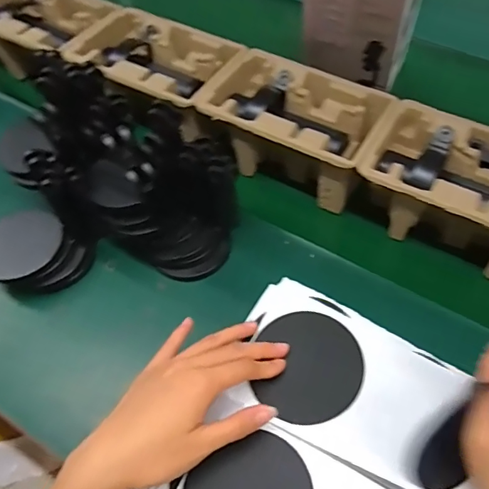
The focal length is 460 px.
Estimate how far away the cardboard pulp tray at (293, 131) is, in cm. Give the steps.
Edges: (195, 95), (355, 162)
True span ≈ 23.7 cm
Apparent span = √((355 − 195)² + (162 − 95)²) = 173 px
Distance from the camera = focal length × true span ÷ apparent span = 460 × 23.7 ÷ 173 = 63.0 cm
